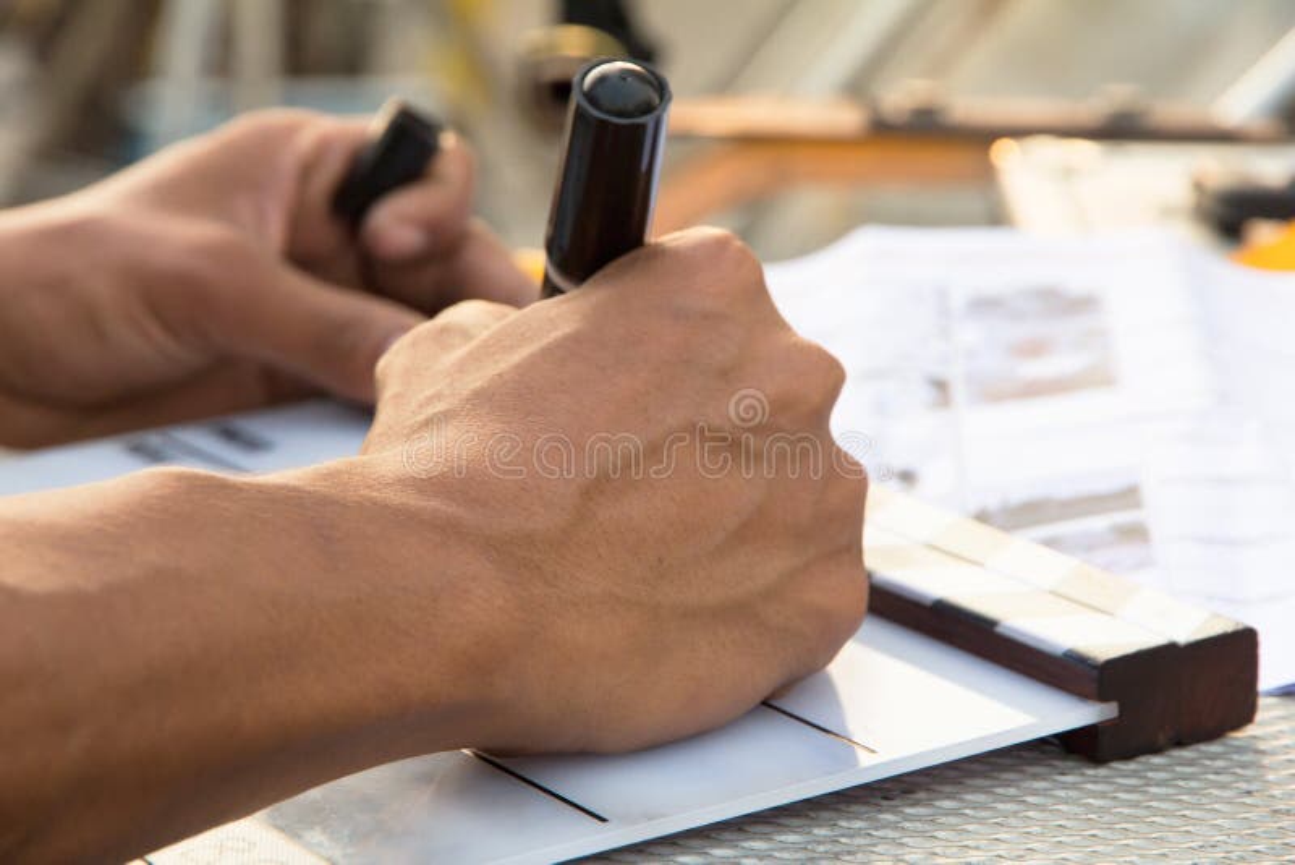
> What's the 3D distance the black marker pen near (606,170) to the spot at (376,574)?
9.4 cm.
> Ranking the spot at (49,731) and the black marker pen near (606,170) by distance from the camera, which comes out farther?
The black marker pen near (606,170).
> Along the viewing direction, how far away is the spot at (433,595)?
44.1 cm.
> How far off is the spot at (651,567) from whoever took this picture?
47.1 cm.
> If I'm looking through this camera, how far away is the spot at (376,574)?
43.7 cm.
